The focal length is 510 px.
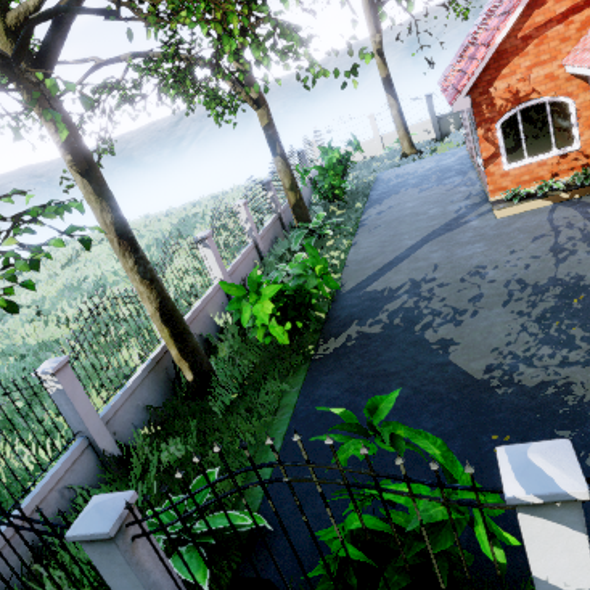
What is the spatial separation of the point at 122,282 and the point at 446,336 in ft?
51.1

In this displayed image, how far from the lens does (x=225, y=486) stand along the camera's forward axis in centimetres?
760

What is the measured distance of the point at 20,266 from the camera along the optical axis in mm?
1976

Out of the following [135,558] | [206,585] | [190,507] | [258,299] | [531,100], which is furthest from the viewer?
[531,100]

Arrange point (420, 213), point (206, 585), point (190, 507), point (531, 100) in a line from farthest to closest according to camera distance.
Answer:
point (420, 213)
point (531, 100)
point (190, 507)
point (206, 585)

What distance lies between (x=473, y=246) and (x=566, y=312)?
4.57 metres

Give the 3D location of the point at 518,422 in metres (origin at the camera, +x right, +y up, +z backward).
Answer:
(3.09, -1.77, -7.07)

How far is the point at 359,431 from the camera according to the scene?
538 centimetres

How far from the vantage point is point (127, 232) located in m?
9.51

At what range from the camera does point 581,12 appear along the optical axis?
13186mm

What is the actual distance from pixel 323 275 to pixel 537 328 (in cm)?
407

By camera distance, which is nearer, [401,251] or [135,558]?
[135,558]

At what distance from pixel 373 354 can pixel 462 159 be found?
1593 cm

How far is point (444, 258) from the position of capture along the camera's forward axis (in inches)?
528

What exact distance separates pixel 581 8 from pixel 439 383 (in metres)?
10.9

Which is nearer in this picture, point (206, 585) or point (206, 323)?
point (206, 585)

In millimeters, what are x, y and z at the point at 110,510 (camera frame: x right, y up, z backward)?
(-1475, -1723, -4037)

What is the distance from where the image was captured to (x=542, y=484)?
2.89 metres

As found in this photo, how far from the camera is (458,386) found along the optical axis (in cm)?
825

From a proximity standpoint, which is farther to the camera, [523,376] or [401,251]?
[401,251]

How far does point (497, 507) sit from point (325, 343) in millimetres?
8116

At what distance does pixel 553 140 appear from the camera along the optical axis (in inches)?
571

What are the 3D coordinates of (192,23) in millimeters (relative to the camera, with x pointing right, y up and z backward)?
(-1333, 3502, -6775)
